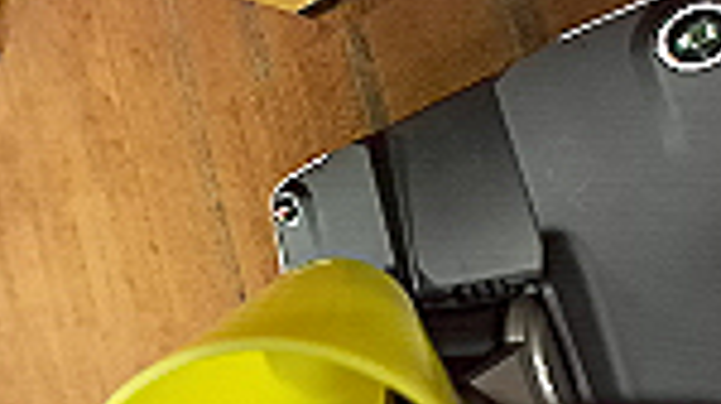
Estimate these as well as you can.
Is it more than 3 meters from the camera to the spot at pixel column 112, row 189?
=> no
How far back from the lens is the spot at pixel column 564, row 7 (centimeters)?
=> 66.3
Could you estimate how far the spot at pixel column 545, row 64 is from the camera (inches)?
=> 17.4
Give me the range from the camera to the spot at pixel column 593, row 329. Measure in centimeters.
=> 40.4
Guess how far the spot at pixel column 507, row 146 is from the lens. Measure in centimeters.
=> 50.6
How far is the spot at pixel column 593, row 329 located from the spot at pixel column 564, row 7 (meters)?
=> 0.501
